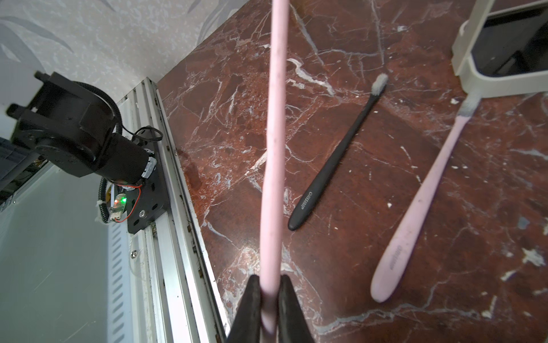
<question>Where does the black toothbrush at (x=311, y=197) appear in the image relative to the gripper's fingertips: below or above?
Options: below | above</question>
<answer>above</answer>
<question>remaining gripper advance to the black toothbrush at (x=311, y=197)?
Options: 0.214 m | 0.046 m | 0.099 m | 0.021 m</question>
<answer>0.099 m</answer>
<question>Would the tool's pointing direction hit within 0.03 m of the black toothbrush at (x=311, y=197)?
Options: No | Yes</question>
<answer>No</answer>
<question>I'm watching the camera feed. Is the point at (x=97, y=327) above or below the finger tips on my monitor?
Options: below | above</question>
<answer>below</answer>
